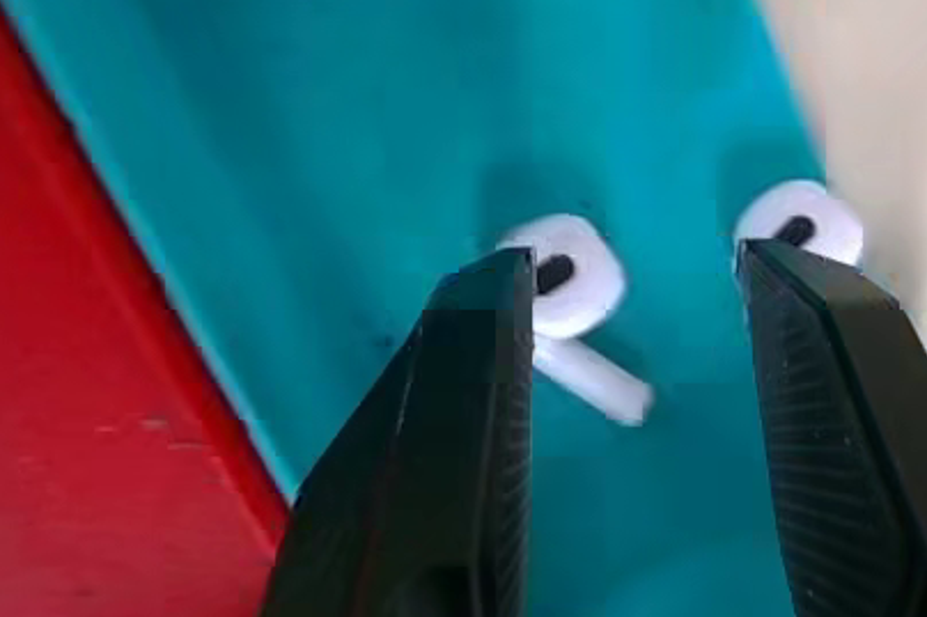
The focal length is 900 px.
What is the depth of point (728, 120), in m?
0.14
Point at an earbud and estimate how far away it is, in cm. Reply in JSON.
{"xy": [577, 269], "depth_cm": 14.0}
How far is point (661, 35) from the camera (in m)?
0.14
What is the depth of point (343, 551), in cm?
6.1
